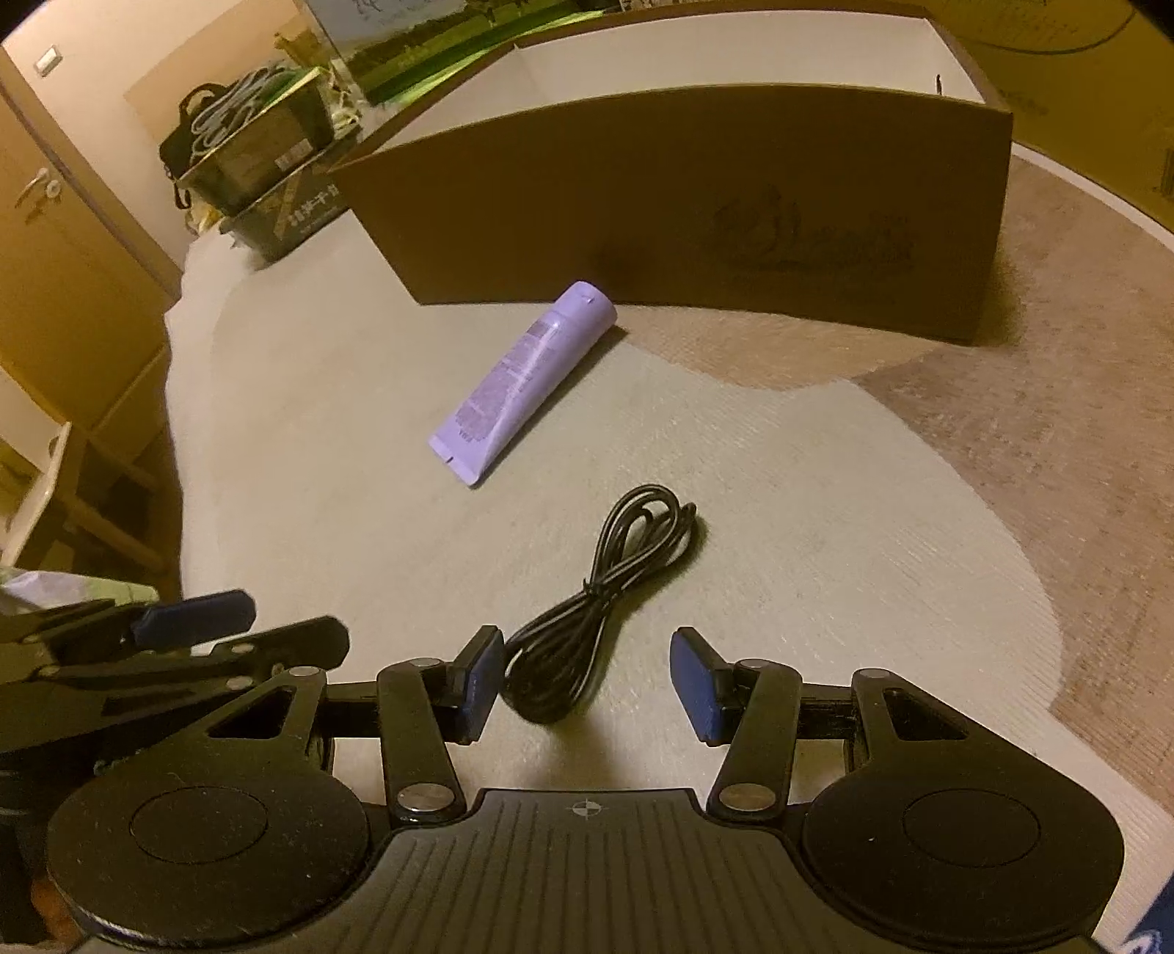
[request] Which is closer to the camera if you compare the purple tube near (522, 382) and the brown cardboard box near (697, 221)?
[reply] The brown cardboard box
[request] What is the longest dimension of the purple tube near (522, 382)? In centimetres, please.
[reply] 11.0cm
[request] distance the purple tube near (522, 382) and the brown cardboard box near (697, 221)
In centimetres, please.
[reply] 10.8cm
